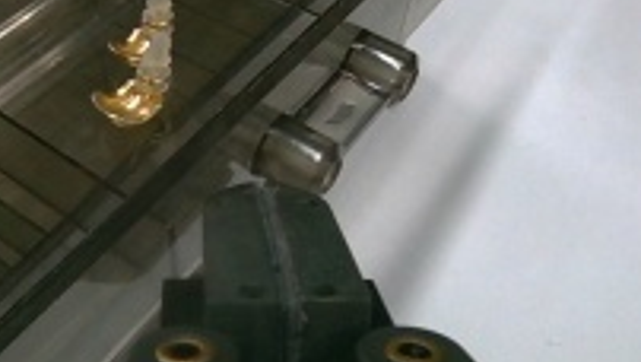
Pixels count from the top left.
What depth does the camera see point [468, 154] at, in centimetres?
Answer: 23.2 cm
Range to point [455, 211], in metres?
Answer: 0.217 m
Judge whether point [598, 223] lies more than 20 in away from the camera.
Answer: No
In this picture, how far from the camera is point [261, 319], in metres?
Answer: 0.077 m
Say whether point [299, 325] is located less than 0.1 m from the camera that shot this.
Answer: Yes
